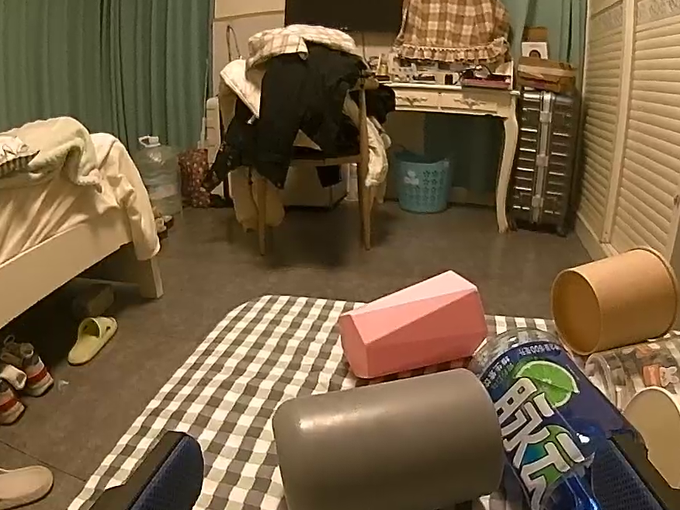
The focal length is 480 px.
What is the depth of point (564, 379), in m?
0.242
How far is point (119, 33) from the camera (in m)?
2.632
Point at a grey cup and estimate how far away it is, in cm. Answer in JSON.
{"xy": [386, 454], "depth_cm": 20.2}
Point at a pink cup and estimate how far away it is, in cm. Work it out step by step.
Position in the image: (409, 322)
Edge pixels: (342, 345), (483, 310)
Apparent span = √((483 − 342)² + (345 − 310)²) = 145 px
True span ≈ 10.5 cm
Depth = focal length × true span ÷ apparent span = 480 × 10.5 ÷ 145 = 34.8 cm
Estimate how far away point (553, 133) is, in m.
2.102
